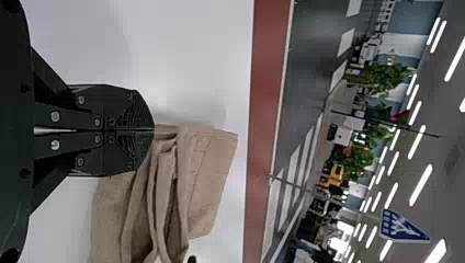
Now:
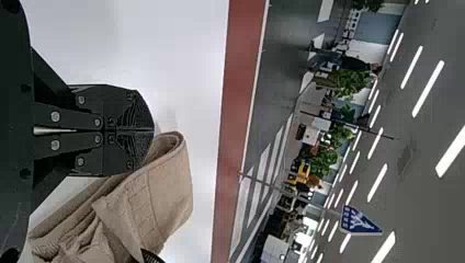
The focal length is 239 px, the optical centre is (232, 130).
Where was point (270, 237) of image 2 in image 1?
[302, 241]
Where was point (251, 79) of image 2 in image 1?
[278, 79]
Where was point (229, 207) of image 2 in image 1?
[259, 210]
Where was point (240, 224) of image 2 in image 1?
[271, 227]
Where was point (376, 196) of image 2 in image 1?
[420, 200]
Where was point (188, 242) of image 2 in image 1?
[218, 245]
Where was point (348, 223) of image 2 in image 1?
[388, 228]
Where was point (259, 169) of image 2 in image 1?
[289, 171]
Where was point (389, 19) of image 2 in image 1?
[429, 6]
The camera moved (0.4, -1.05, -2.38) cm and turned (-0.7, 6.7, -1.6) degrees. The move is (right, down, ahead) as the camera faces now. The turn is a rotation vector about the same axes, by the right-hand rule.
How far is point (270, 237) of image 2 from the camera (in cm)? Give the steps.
Match in image 1: (302, 241)
Lens distortion: small
Without the rotation = (302, 241) rotated by (0.7, -6.7, 1.6) degrees = (269, 236)
Parallax in x = 269 - 270 = -1 px, too small to triangulate
Depth ≈ 814.3 cm
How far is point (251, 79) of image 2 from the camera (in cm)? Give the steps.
Match in image 1: (278, 79)
Lens distortion: small
Without the rotation = (278, 79) rotated by (0.7, -6.7, 1.6) degrees = (251, 78)
Parallax in y = 78 - 79 = -1 px, too small to triangulate
Depth ≈ 301.4 cm
